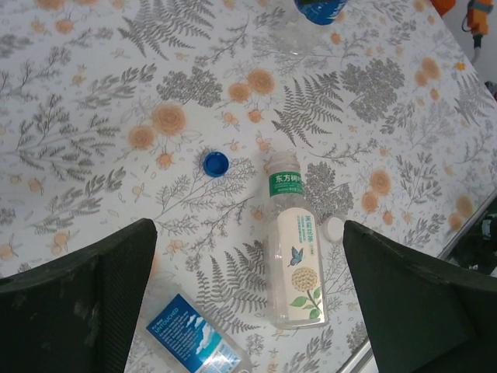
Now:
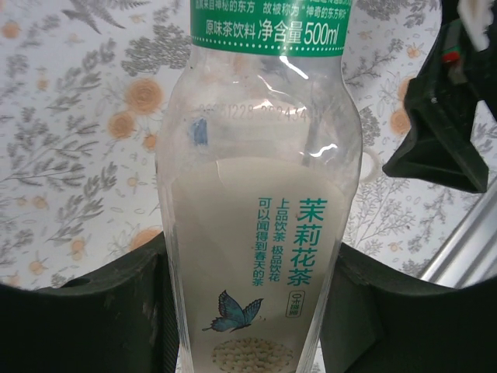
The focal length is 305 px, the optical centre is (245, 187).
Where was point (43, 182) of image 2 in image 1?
[47, 166]
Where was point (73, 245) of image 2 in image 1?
[55, 238]
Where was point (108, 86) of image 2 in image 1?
[139, 101]
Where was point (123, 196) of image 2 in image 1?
[124, 202]
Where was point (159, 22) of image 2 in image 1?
[198, 65]
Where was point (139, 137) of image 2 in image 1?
[154, 153]
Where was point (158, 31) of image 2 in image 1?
[195, 72]
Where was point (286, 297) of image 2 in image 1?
moved
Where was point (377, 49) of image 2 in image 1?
[360, 141]
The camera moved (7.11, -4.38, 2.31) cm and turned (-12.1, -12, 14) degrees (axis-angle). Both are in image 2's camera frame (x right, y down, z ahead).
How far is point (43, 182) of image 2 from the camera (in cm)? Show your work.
Same point in image 1: (47, 166)
Lens distortion: small
Without the rotation = (47, 166) rotated by (12.1, 12, -14) degrees = (118, 143)
Disparity in x = 118 - 43 = 75 px
Pixels from centre = 118 - 245 = -127 px
Depth = (focal length · move right - pixels from centre · move ahead) / disparity = (305 · 7.11 - (-127) · 2.31) / 75 = (2168.55 - (-293.37)) / 75 = 2461.92 / 75 = 32.8 cm
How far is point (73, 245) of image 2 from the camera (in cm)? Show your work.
Same point in image 1: (55, 238)
Lens distortion: small
Without the rotation = (55, 238) rotated by (12.1, 12, -14) degrees = (145, 204)
Disparity in x = 145 - 73 = 72 px
Pixels from centre = 145 - 245 = -100 px
Depth = (focal length · move right - pixels from centre · move ahead) / disparity = (305 · 7.11 - (-100) · 2.31) / 72 = (2168.55 - (-231)) / 72 = 2399.55 / 72 = 33.3 cm
